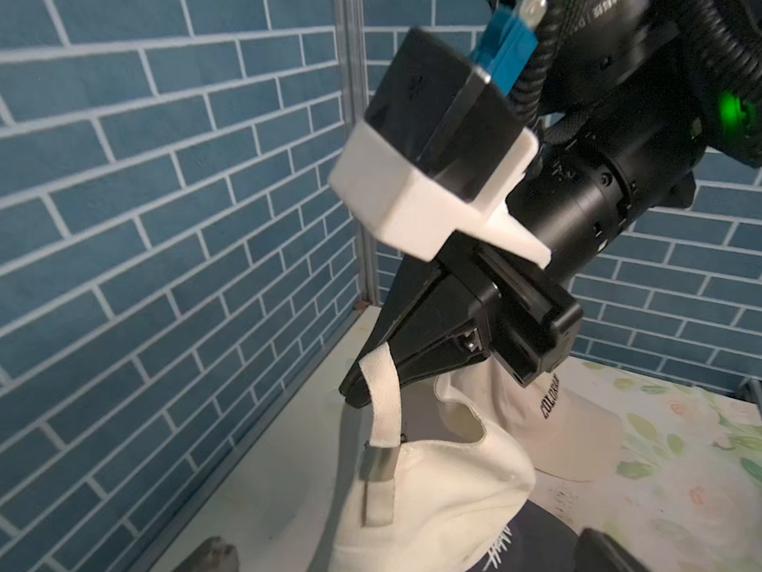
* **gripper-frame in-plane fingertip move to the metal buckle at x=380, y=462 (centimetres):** left 1.1, then down 4.5
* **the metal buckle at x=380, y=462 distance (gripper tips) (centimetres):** 8.2
